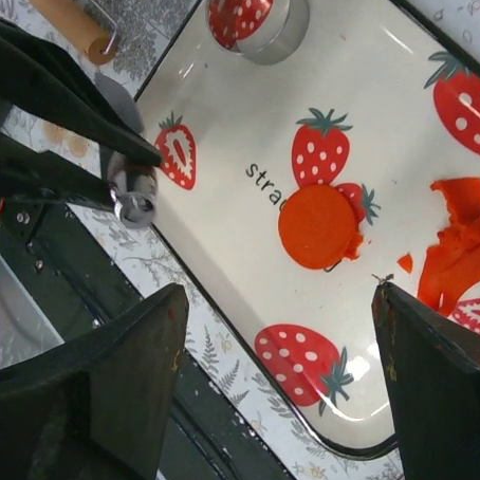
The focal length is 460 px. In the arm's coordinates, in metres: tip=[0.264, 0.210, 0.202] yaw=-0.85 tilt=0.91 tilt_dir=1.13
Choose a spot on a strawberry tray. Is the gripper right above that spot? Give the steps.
Strawberry tray: pixel (366, 118)
Going straight down, the gripper lands at: (410, 243)
Error right in the picture: about -0.031 m
Error up in the picture: about 0.089 m
Picture right, in the arm's axes = (cos(yaw), sin(yaw)) = (cos(-0.85), sin(-0.85)) = (0.660, -0.751)
Picture up, in the arm's axes = (-sin(yaw), cos(yaw)) = (0.751, 0.660)
Move = error right * picture right + error up * picture up = -0.031 * (0.660, -0.751) + 0.089 * (0.751, 0.660) = (0.046, 0.082) m
New position = tip + move = (0.264, 0.210) + (0.046, 0.082) = (0.310, 0.292) m
Distance to move = sqrt(0.046^2 + 0.082^2) = 0.094 m
Lined up (within 0.02 m)? 0.094 >= 0.02, so no
